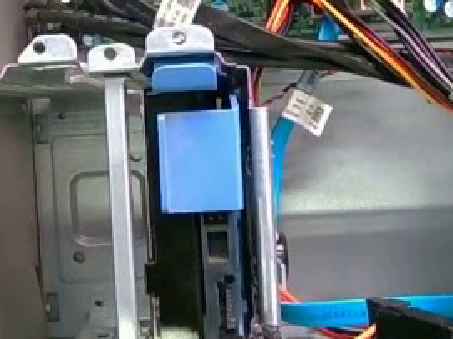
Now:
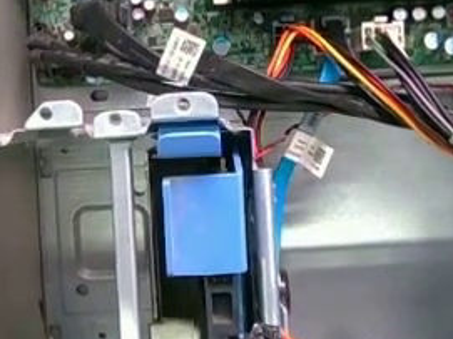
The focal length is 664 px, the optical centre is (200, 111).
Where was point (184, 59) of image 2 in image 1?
[181, 12]
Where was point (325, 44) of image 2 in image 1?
[323, 2]
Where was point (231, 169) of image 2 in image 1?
[227, 106]
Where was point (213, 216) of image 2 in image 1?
[208, 151]
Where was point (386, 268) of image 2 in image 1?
[386, 235]
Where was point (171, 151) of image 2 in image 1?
[166, 84]
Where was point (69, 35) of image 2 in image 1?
out of view
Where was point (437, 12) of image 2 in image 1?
out of view
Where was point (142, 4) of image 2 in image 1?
out of view
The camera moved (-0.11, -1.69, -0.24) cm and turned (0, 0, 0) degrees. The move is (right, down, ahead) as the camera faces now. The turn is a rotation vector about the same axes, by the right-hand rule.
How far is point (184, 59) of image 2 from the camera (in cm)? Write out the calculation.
Match in image 1: (181, 12)
Lens distortion: small
With the camera's turn undone = (181, 12) rotated by (0, 0, 0) degrees = (181, 12)
Parallax in y = 12 - 59 = -47 px
Pixels from centre = 12 - 111 = -99 px
Depth = (focal length · move down - pixels from centre · move ahead) / parallax = (664 · (-1.69) - (-99) · (-0.24)) / (-47) = (-1122.16 - 23.76) / (-47) = -1145.92 / (-47) = 24.4 cm
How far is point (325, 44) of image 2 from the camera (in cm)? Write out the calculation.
Match in image 1: (323, 2)
Lens distortion: small
With the camera's turn undone = (323, 2) rotated by (0, 0, 0) degrees = (323, 2)
Parallax in y = 2 - 44 = -42 px
Pixels from centre = 2 - 111 = -109 px
Depth = (focal length · move down - pixels from centre · move ahead) / parallax = (664 · (-1.69) - (-109) · (-0.24)) / (-42) = (-1122.16 - 26.16) / (-42) = -1148.32 / (-42) = 27.3 cm
